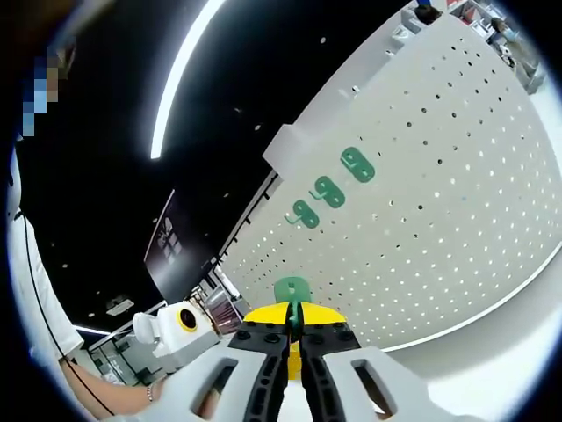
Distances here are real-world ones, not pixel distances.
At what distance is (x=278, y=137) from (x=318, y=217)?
3020 mm

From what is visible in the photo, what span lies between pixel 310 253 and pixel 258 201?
3.91 m

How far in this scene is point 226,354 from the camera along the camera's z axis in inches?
1.96

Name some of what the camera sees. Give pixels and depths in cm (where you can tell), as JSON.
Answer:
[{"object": "pegboard", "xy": [457, 202]}, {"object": "green hook assembly", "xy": [291, 291], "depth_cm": 12.1}]

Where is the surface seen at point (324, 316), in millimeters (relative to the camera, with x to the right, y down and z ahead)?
(17, 52, 85)

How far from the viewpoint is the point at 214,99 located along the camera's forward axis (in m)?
1.89

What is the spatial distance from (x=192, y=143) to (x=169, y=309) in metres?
2.69

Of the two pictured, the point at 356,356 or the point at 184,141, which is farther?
the point at 184,141

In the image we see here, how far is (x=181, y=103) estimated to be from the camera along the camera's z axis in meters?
1.66

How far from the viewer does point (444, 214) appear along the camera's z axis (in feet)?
0.52

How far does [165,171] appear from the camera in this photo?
7.478 feet

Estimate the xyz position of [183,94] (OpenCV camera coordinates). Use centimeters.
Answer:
(-128.3, -144.9, 158.7)

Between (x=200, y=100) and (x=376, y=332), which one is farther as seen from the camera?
(x=200, y=100)

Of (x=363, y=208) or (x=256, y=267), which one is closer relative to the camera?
(x=363, y=208)

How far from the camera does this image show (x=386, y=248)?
0.21m

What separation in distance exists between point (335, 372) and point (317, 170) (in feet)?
0.72

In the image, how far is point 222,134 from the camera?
2412 mm

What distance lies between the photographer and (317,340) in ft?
0.21
